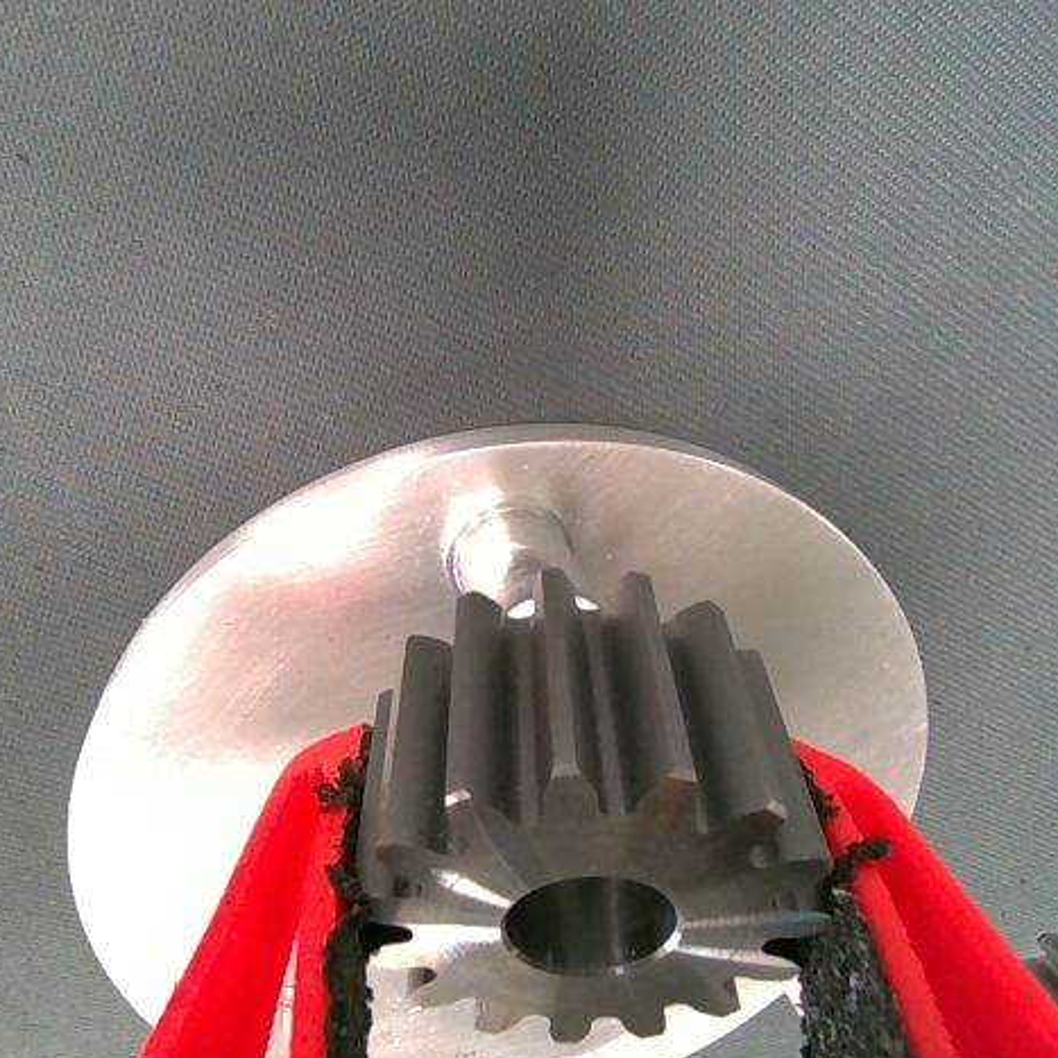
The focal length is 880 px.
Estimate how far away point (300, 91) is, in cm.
9.3
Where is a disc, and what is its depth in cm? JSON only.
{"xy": [270, 651], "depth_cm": 11.5}
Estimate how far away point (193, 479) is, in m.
0.110
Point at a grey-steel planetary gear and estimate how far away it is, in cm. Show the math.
Position in the image: (592, 843)
Edge pixels: (358, 854), (797, 761)
Span in pixels = √((797 - 358)² + (854 - 761)²) = 449 px
True span ≈ 3.9 cm
Distance = focal length · true span / span in pixels = 880 · 3.9 / 449 = 7.6 cm
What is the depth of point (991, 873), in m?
0.166
